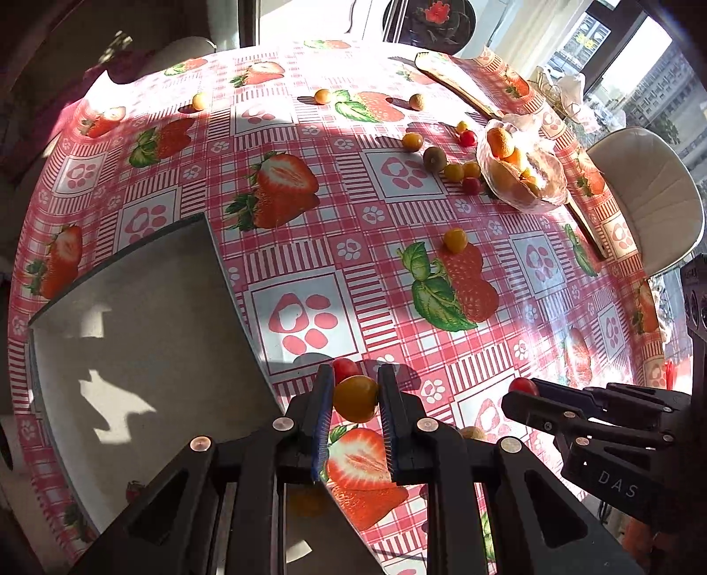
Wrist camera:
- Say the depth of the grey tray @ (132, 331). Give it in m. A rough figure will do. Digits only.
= 0.16
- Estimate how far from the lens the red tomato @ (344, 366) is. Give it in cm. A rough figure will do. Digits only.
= 17
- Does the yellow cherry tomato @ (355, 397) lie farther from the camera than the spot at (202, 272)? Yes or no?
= No
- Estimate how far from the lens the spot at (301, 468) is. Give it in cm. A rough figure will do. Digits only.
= 7
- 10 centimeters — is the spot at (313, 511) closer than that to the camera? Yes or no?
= No
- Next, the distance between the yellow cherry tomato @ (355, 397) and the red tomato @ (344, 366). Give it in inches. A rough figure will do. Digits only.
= 2
